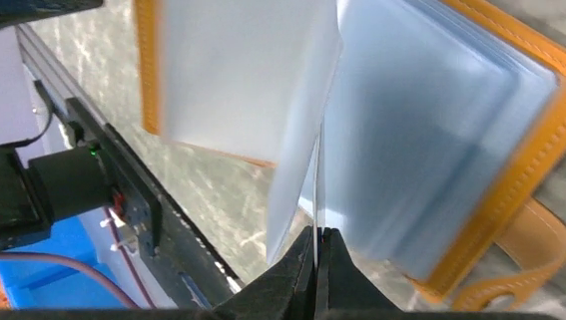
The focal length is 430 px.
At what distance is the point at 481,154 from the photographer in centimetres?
12.7

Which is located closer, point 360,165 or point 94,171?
point 360,165

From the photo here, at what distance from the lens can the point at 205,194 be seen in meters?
0.31

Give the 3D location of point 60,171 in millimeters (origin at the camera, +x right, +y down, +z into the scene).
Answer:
(-198, 12, 415)

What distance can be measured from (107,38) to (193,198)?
15.3 cm

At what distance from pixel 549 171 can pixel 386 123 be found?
0.176 feet

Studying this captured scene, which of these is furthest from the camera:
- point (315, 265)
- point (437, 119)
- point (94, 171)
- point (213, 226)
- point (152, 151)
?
point (94, 171)

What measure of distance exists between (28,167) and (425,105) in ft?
1.28

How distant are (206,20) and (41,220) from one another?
335 mm

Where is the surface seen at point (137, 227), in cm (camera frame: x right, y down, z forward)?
(-13.6, 6.5, 42.6)

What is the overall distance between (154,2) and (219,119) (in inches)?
1.69

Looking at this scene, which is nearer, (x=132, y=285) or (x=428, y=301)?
(x=428, y=301)

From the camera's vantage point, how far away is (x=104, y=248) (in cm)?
60.4

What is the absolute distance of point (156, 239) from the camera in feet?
1.34

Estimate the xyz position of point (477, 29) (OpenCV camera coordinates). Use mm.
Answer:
(56, -38, 121)

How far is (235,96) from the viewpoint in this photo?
0.508 feet

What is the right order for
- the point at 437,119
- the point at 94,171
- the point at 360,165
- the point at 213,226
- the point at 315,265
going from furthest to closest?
1. the point at 94,171
2. the point at 213,226
3. the point at 360,165
4. the point at 437,119
5. the point at 315,265

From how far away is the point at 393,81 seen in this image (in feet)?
0.46

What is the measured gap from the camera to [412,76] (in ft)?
0.44

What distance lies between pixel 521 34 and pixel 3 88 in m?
0.71

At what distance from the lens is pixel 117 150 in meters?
0.43

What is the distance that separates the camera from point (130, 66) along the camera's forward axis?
0.35 m

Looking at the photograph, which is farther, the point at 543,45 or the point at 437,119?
the point at 437,119
